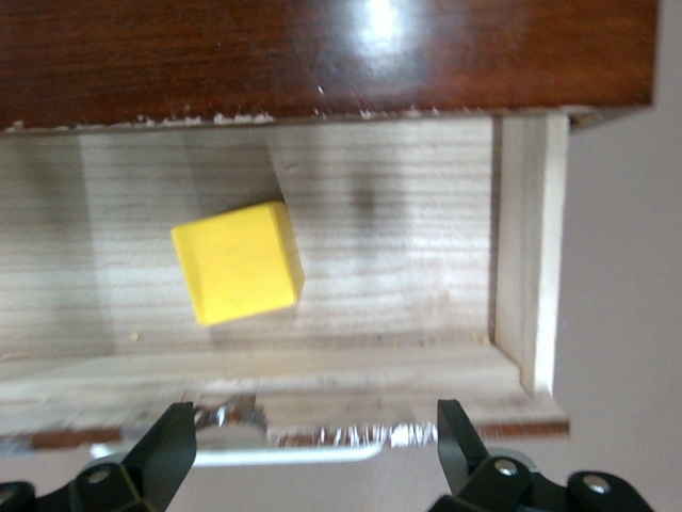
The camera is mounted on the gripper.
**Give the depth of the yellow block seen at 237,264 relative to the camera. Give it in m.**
I'd estimate 0.194 m.

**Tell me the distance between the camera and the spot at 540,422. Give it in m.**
Around 0.181 m.

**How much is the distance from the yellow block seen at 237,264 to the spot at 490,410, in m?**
0.135 m or so.

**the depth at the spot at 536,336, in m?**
Close to 0.191 m.

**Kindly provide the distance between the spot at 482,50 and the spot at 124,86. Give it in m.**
Close to 0.122 m.

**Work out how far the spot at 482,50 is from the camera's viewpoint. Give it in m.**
The spot at 482,50 sits about 0.139 m away.

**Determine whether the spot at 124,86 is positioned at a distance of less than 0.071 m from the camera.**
No

